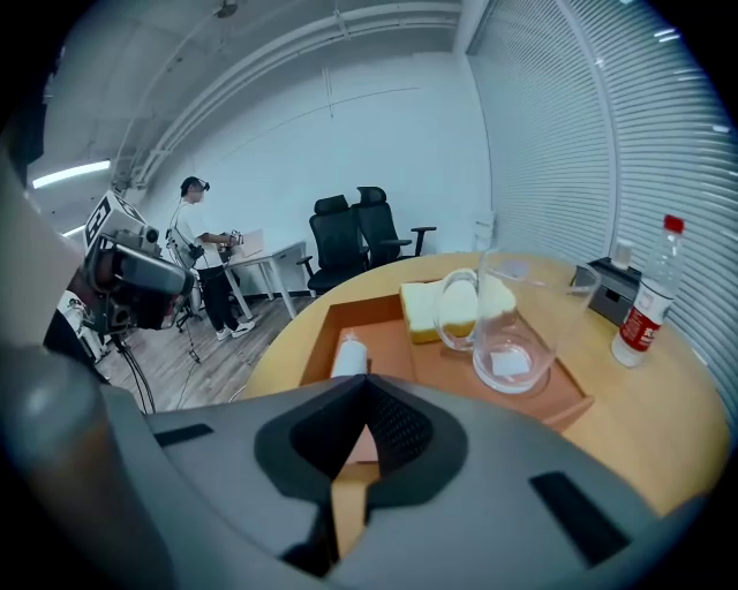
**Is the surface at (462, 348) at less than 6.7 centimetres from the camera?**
nope

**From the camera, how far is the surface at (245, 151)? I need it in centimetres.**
approximately 155.5 centimetres

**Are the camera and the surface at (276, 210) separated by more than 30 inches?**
yep

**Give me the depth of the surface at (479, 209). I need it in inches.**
approximately 56.1 inches

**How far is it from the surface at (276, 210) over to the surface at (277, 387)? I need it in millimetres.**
approximately 2200 millimetres

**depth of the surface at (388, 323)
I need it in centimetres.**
approximately 31.5 centimetres

